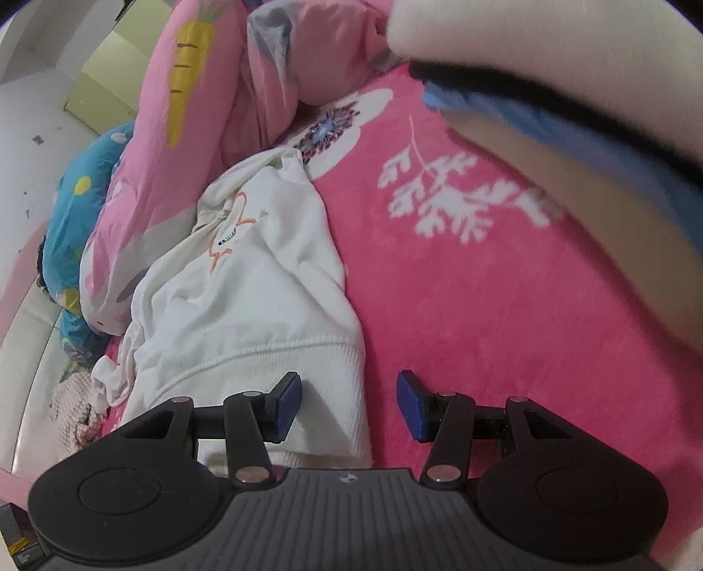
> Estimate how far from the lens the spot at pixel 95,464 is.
approx. 46mm
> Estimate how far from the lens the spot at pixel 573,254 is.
approx. 124mm
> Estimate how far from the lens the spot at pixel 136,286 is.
approx. 517mm
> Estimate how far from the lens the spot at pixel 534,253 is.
approx. 139mm
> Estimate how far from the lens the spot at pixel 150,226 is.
approx. 434mm
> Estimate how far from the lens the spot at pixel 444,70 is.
approx. 141mm
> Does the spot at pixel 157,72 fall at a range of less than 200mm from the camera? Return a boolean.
false
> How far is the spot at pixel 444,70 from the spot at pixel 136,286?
approx. 598mm
